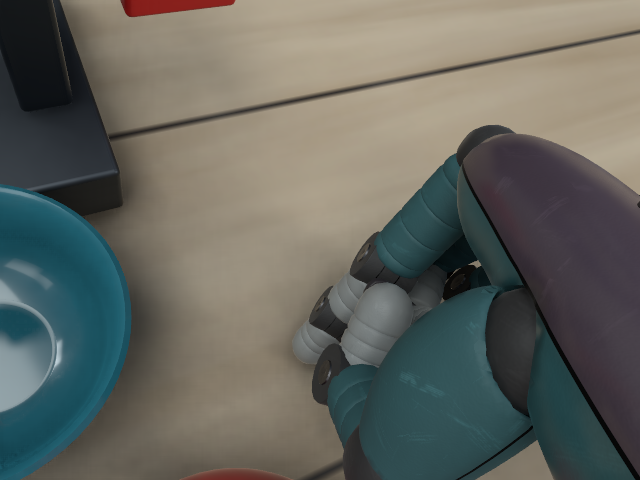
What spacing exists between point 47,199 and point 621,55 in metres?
0.304

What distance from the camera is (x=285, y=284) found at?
20.7cm

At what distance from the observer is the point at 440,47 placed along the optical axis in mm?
279

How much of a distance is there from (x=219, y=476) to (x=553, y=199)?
99 mm

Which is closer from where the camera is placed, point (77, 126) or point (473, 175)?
point (473, 175)

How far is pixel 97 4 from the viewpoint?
9.30 inches

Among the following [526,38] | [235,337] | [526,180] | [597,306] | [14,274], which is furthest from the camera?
[526,38]

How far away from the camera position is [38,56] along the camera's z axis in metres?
0.161

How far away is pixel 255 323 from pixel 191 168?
2.57 inches

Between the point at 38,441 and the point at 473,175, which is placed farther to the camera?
the point at 38,441

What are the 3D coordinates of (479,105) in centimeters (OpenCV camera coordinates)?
(7.6, -6.4, 27.0)

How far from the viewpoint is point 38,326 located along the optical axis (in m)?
0.173

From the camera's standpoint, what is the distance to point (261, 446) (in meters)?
0.182

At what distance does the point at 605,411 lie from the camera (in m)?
0.074

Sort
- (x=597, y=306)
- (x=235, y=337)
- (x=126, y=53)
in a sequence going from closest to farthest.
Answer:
(x=597, y=306) → (x=235, y=337) → (x=126, y=53)

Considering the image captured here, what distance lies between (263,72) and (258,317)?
110 mm

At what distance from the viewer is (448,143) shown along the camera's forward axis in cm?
25.5

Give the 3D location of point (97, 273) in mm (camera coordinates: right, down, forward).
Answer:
(-64, 10, 161)

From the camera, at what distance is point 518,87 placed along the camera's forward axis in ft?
0.925

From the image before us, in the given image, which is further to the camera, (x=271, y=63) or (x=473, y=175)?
(x=271, y=63)

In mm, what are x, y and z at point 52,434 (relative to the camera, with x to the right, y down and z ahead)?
(-72, 52, 152)

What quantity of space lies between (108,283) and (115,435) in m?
0.051

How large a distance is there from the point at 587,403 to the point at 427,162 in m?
0.180
